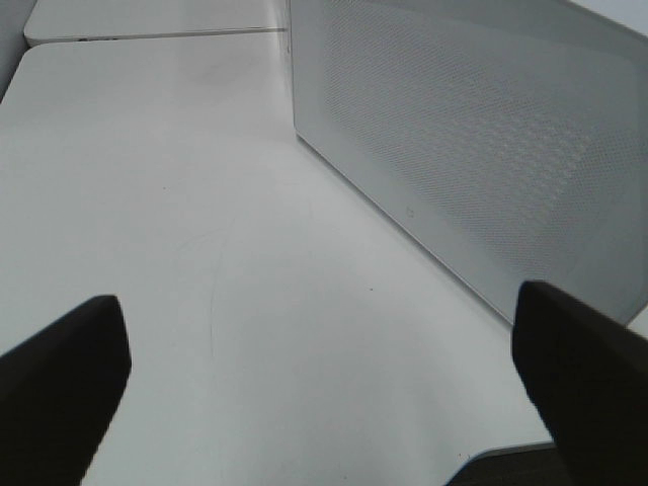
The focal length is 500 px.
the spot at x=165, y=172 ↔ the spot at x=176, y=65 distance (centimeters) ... 21
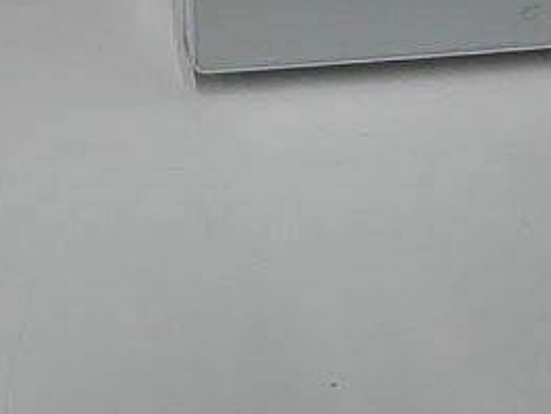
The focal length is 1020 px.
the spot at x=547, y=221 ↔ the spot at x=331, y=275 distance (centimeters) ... 11
